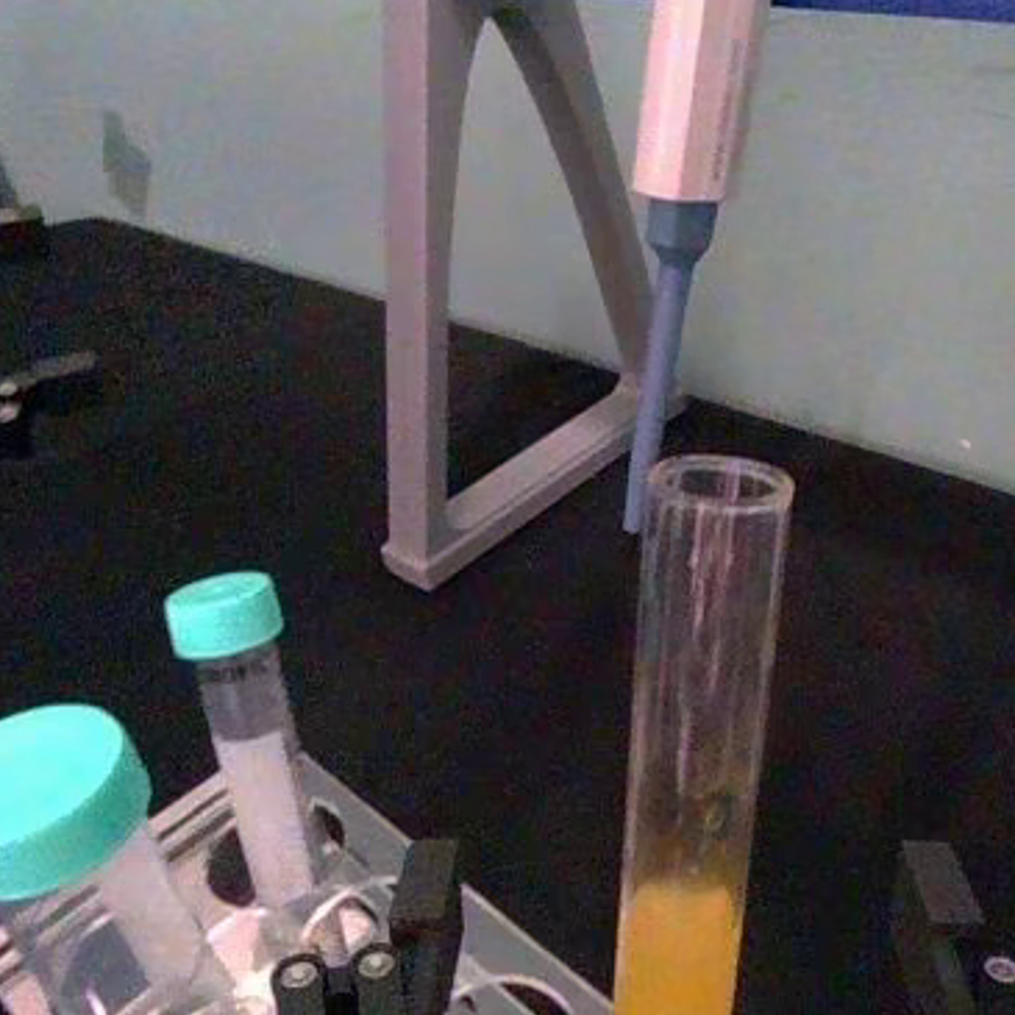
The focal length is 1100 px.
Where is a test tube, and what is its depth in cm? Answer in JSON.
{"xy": [721, 513], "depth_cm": 12.5}
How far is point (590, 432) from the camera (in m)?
0.478
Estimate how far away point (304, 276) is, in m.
0.692
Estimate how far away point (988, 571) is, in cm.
39.8
